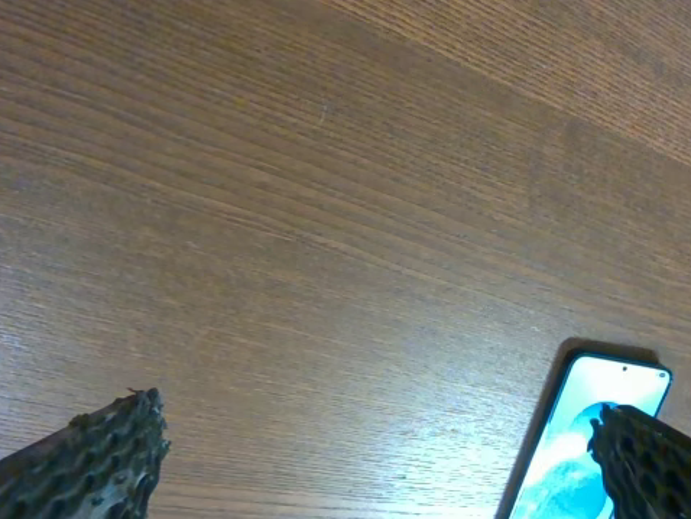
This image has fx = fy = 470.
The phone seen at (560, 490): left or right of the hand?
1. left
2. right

2

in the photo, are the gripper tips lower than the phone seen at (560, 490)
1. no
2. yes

1

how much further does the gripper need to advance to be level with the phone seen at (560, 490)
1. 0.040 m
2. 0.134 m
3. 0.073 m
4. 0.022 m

2

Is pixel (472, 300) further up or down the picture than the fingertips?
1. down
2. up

2

